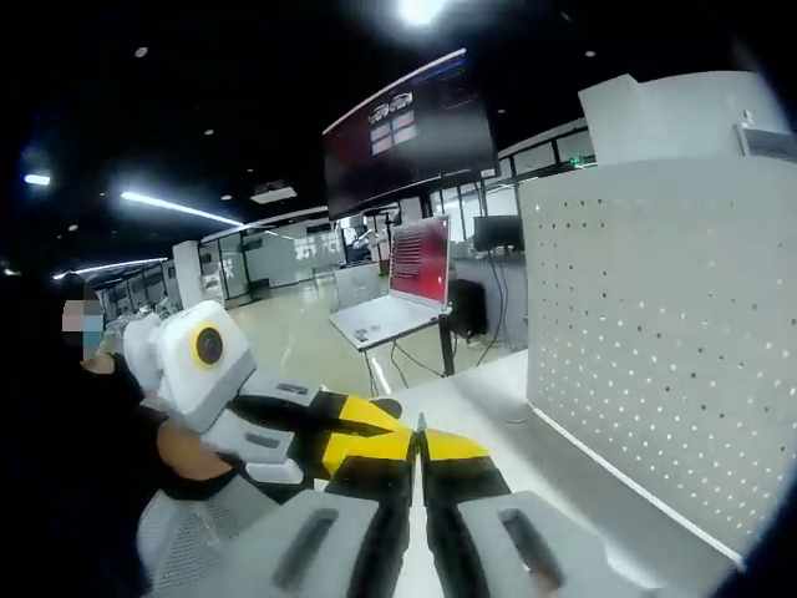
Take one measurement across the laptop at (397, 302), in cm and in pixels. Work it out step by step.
Real size ≈ 35.1 cm
Endpoints: (365, 348), (449, 231)
Apparent size = √((449 - 365)² + (348 - 231)²) = 144 px
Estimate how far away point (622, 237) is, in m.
0.198
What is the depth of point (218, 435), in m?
0.111
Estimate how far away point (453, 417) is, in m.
0.434
